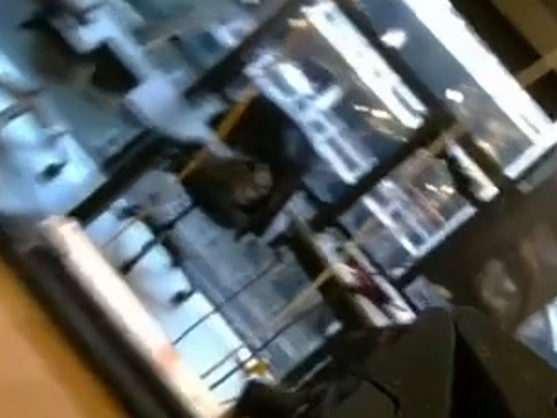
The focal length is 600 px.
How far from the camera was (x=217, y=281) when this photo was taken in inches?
131.69

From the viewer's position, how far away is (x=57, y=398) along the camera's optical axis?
21.63 inches

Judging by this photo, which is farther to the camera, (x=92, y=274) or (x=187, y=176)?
(x=187, y=176)

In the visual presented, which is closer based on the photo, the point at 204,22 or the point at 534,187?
the point at 534,187

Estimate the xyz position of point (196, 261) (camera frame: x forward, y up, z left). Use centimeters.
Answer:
(336.4, -28.7, 42.5)

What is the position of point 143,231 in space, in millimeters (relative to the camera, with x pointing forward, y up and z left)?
(3308, -124, 687)

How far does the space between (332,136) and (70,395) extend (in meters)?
3.008

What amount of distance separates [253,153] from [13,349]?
2.736 metres

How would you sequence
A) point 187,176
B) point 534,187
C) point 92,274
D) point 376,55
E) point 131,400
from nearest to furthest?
point 131,400 → point 92,274 → point 534,187 → point 187,176 → point 376,55

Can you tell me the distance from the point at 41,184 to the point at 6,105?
48.0 centimetres

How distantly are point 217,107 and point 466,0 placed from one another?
1.571 metres

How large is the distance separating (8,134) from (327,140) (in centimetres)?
159.7

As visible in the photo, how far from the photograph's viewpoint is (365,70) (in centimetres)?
344.7

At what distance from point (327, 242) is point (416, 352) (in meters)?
1.269

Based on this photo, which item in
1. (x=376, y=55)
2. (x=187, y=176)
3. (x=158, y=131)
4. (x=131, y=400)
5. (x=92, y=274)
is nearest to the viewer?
(x=131, y=400)

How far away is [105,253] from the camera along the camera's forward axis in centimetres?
294.8

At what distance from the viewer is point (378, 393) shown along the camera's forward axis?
69mm

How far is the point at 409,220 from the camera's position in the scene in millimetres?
2925

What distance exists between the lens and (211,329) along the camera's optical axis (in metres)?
3.190

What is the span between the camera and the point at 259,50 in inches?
141.42

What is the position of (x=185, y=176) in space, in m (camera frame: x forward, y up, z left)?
(3.146, 0.160, 0.448)

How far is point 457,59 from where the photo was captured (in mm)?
3335

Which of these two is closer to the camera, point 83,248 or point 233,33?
point 83,248
